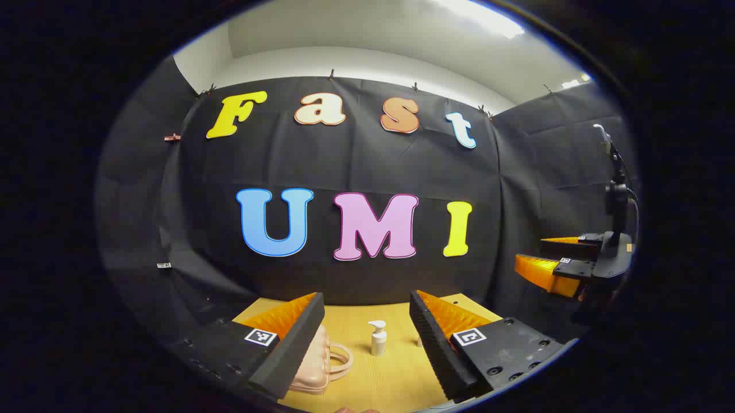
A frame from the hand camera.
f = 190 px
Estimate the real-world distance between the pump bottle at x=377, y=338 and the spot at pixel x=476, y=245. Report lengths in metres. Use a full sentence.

Measured point to point, the pump bottle at x=377, y=338 and the spot at pixel x=476, y=245 are 0.814 m apart.

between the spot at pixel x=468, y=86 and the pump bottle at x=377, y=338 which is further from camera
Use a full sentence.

For the spot at pixel x=468, y=86 versus the pump bottle at x=377, y=338, the deeper object is the spot at pixel x=468, y=86.

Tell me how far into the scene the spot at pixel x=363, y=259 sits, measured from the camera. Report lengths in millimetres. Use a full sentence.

Looking through the camera, the spot at pixel x=363, y=259 is about 805 mm away.

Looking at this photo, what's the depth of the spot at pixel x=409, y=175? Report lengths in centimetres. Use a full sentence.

From the lens, the spot at pixel x=409, y=175 is about 87.2 cm away.

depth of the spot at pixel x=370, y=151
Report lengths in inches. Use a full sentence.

Measured from the camera, the spot at pixel x=370, y=151 is 32.9 in away.

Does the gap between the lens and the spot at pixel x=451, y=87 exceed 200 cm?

Nope.

